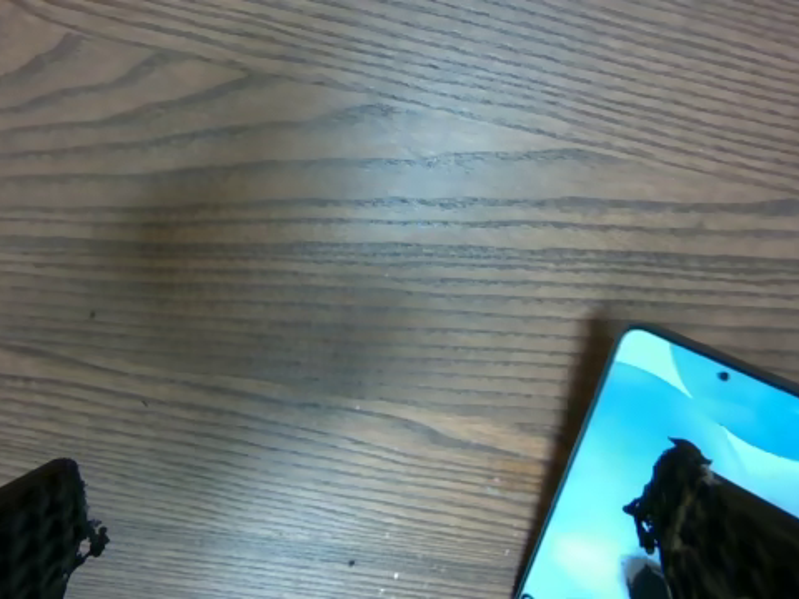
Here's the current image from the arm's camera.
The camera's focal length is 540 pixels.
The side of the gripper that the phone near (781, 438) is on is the right.
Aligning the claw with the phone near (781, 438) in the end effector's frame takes 6.4 in right and 2.5 in down.
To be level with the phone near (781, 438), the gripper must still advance 3.5 in.
